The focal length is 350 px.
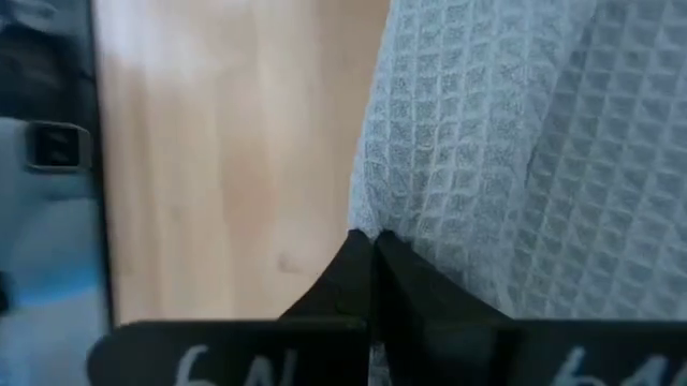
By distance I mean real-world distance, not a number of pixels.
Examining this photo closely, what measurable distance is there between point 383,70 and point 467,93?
2.8 cm

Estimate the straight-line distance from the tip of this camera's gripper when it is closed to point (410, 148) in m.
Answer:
0.035

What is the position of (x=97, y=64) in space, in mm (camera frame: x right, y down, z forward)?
(-269, -140, 373)

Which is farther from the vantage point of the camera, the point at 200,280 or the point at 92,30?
the point at 92,30

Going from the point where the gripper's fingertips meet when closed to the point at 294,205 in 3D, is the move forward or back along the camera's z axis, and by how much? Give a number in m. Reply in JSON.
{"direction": "forward", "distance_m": 0.085}

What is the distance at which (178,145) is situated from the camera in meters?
0.272

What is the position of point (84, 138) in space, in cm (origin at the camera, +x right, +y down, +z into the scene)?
(-25.8, -5.5, 34.1)

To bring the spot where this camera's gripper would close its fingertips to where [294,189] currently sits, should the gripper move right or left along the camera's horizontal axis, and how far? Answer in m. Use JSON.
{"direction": "left", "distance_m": 0.039}

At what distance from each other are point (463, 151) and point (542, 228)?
0.122 ft

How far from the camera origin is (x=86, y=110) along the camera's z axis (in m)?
0.349

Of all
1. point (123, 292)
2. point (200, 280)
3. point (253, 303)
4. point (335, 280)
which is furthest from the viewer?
point (123, 292)

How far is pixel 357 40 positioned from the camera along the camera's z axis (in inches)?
6.50

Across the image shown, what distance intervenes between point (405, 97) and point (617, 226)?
75mm

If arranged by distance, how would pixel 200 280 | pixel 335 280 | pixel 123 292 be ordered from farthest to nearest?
pixel 123 292 → pixel 200 280 → pixel 335 280

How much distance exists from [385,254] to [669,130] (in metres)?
0.088

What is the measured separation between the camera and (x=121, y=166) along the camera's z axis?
0.338 m

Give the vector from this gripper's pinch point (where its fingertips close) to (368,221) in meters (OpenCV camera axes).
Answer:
(-0.003, -0.010, 0.001)

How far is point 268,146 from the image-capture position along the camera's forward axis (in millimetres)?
206

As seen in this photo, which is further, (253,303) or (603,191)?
(253,303)

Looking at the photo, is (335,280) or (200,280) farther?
(200,280)

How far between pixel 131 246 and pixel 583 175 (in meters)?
0.359

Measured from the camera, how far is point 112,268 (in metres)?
0.357

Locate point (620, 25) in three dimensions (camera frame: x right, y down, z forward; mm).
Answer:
(80, -49, 100)

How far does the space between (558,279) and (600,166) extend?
0.122 feet

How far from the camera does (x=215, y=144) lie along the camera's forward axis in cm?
24.1

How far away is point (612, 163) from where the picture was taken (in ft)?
0.339

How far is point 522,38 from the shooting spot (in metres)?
0.099
